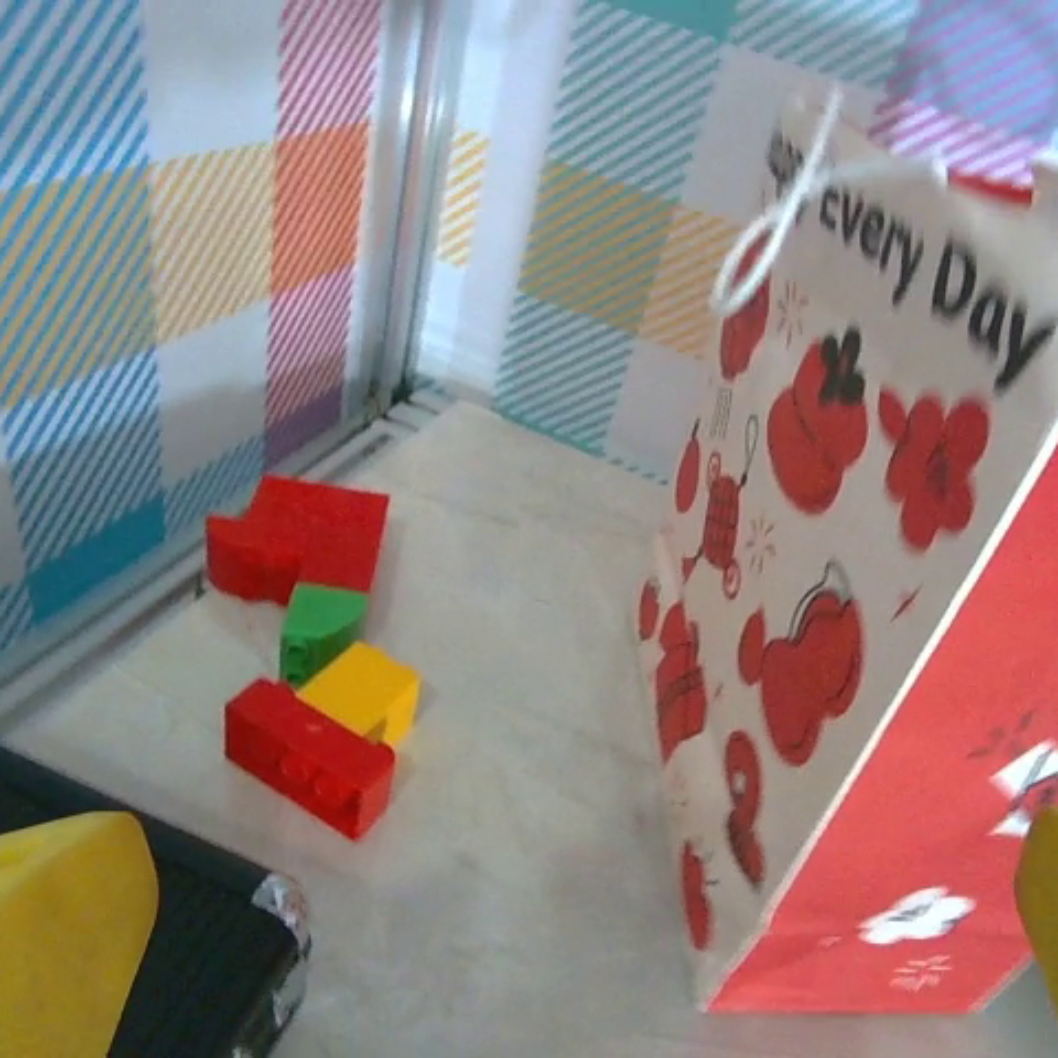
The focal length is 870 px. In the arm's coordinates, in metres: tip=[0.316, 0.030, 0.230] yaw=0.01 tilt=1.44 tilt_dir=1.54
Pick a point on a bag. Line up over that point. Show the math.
Bag: at (922, 596)
Going straight down, the gripper lands: below the image
Offset right in the image: about 0.092 m
Offset up in the image: about 0.103 m
Image right, in the arm's axes = (cos(yaw), sin(yaw)) = (cos(0.01), sin(0.01)) = (1.000, 0.010)
Image up, in the arm's axes = (-sin(yaw), cos(yaw)) = (-0.010, 1.000)
Move = offset right * image right + offset up * image up = 0.092 * (1.000, 0.010) + 0.103 * (-0.010, 1.000) = (0.091, 0.104) m
Target = tip + move = (0.316, 0.030) + (0.091, 0.104) = (0.407, 0.134) m
Distance to move = sqrt(0.091^2 + 0.104^2) = 0.138 m
Lined up before the move (within 0.02 m)? 0.138 >= 0.02, so no
